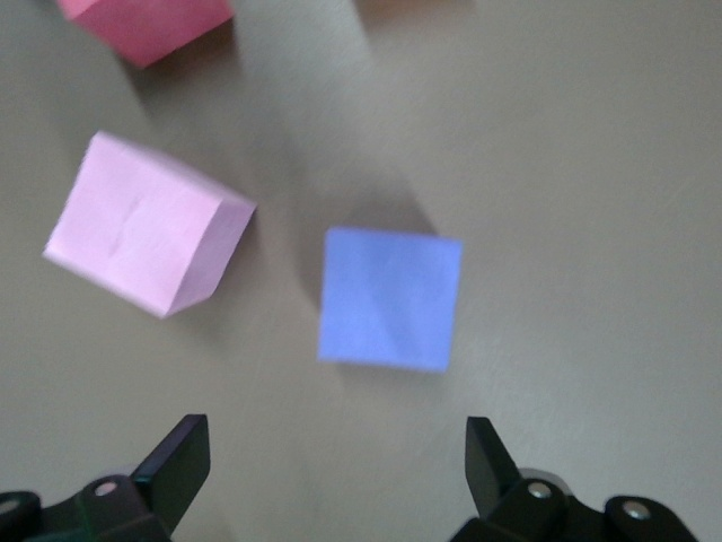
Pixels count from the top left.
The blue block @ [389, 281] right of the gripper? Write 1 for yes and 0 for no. 1
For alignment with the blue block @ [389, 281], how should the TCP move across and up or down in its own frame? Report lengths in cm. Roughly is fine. right 2 cm; up 6 cm
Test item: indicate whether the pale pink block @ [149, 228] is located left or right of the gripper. left
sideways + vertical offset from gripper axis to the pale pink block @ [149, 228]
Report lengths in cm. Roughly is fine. left 9 cm; up 8 cm
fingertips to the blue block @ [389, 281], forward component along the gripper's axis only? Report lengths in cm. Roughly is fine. about 3 cm
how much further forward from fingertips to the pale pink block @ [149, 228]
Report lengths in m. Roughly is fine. about 0.04 m
